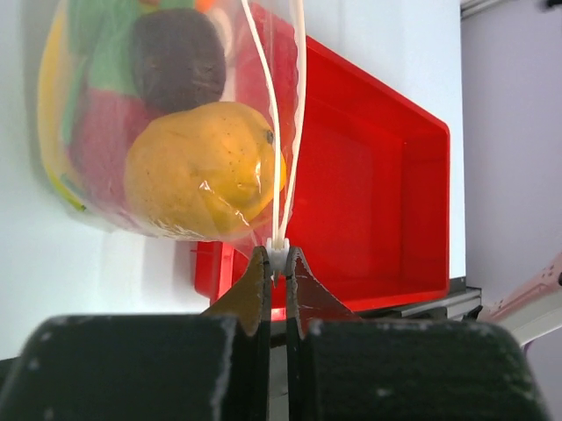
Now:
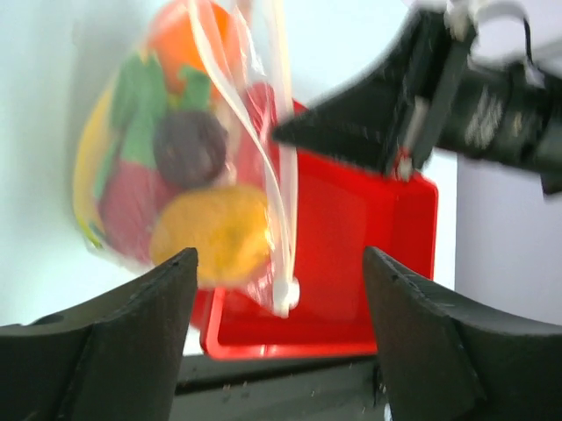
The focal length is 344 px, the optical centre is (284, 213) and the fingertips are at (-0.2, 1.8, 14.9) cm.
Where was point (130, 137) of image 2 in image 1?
[96, 55]
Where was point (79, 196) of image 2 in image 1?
[46, 143]
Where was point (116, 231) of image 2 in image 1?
[88, 180]
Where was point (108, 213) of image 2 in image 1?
[79, 159]
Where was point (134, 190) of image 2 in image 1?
[104, 125]
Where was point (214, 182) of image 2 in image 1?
[202, 102]
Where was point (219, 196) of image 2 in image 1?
[204, 113]
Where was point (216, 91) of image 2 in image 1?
out of view
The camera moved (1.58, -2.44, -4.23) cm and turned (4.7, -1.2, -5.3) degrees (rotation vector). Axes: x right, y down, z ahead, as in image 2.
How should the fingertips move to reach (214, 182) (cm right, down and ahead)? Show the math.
Match in image 1: (202, 102)
Lens distortion: small
Without the rotation = (202, 102) rotated by (-4.7, 1.2, 5.3) degrees = (220, 126)
Parallax in y = 126 − 182 = -56 px
Pixels from centre = 126 − 213 = -87 px
Depth = (focal length × move down − pixels from centre × move ahead) / parallax = (344 × (-2.44) − (-87) × (-4.23)) / (-56) = (-839.36 − 368.01) / (-56) = -1207.37 / (-56) = 21.6 cm
Right of the camera = (x − centre x) × depth / focal length = (214 − 284) × 21.6 / 344 = -4.4 cm
Down from the camera = (y − centre y) × depth / focal length = (182 − 213) × 21.6 / 344 = -1.9 cm
From the fingertips = (right, down, depth) − fingertips = (-4.4, -1.9, 21.6) − (-0.2, 1.8, 14.9) = (-4.2, -3.7, 6.7) cm
If I closed now, would that point be between the fingertips? no
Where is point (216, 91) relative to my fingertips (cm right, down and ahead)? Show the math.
Match in image 1: out of view, so can't triangulate
Estimated depth ≈ 22.4 cm
Right of the camera = (x − centre x) × depth / focal length = (216 − 284) × 22.4 / 344 = -4.4 cm
Down from the camera = (y − centre y) × depth / focal length = (91 − 213) × 22.4 / 344 = -7.9 cm
From the fingertips = (right, down, depth) − fingertips = (-4.4, -7.9, 22.4) − (-0.2, 1.8, 14.9) = (-4.2, -9.7, 7.5) cm
If I closed now, would that point be between the fingertips? no
